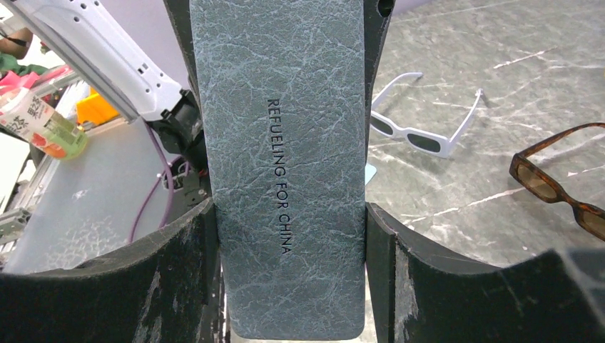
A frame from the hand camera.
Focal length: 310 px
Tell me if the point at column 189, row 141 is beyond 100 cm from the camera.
no

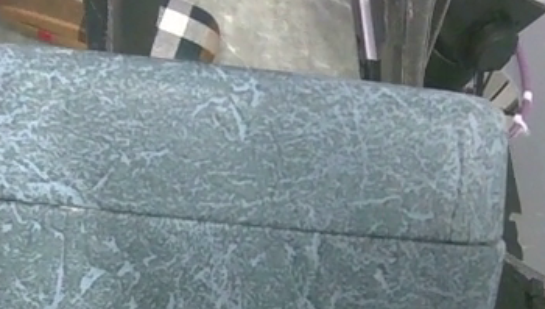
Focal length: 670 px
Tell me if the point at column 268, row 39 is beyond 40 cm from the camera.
yes

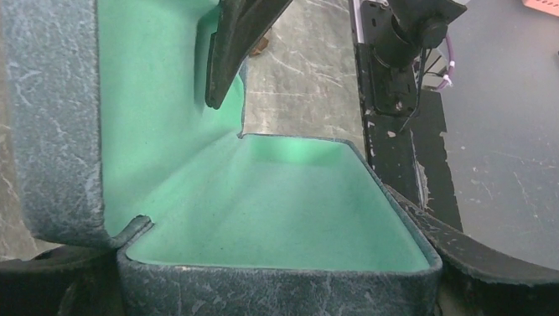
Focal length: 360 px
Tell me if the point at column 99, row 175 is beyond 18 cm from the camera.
no

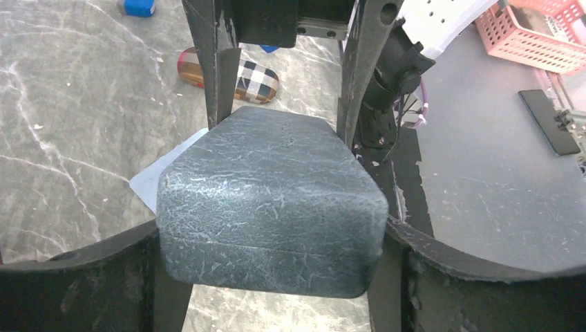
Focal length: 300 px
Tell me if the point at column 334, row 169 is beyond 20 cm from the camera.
no

